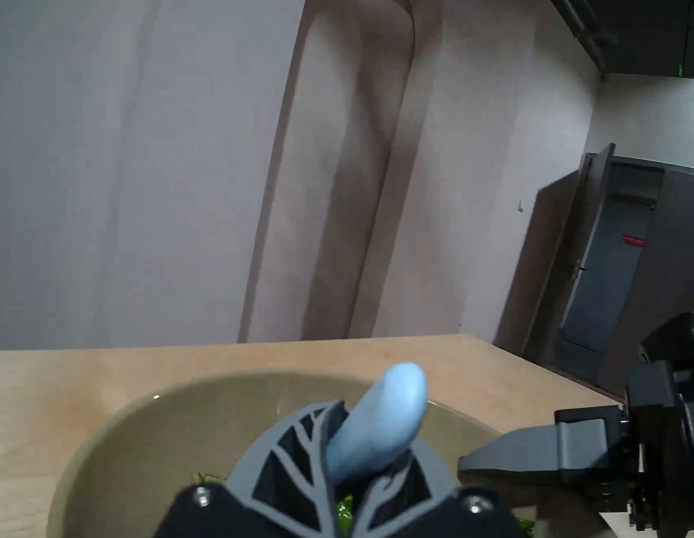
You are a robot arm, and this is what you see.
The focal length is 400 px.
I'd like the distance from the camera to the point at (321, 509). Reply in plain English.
In this image, the depth of the point at (321, 509) is roughly 0.08 m.
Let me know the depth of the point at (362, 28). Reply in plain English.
By my estimate, the point at (362, 28) is 1.84 m from the camera.
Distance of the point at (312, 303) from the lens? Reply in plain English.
Looking through the camera, the point at (312, 303) is about 2.03 m away.
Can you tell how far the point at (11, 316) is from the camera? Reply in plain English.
Relative to the camera, the point at (11, 316) sits at a depth of 1.16 m.
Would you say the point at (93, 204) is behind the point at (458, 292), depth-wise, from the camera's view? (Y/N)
N
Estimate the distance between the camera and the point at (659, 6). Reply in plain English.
The distance from the camera to the point at (659, 6) is 3.30 m.
